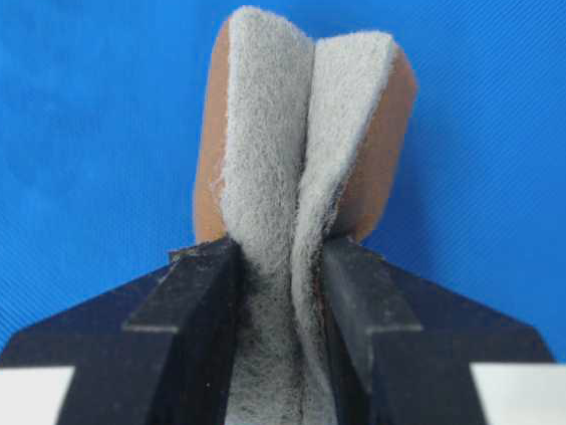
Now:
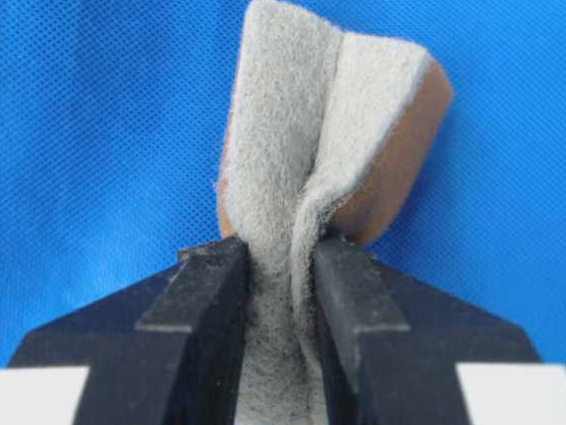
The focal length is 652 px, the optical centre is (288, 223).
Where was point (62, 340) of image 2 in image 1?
on the gripper
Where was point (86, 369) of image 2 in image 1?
on the gripper
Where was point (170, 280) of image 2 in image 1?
on the gripper
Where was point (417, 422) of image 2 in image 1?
on the gripper
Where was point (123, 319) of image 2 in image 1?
on the gripper
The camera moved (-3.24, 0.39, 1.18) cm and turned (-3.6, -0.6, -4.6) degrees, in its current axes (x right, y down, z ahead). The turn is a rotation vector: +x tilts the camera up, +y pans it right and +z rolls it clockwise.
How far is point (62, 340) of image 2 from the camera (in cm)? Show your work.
In image 1: it moves with the camera, so can't triangulate
Depth ≈ 7.8 cm
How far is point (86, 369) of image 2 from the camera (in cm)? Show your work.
In image 1: it moves with the camera, so can't triangulate
Depth ≈ 7.3 cm
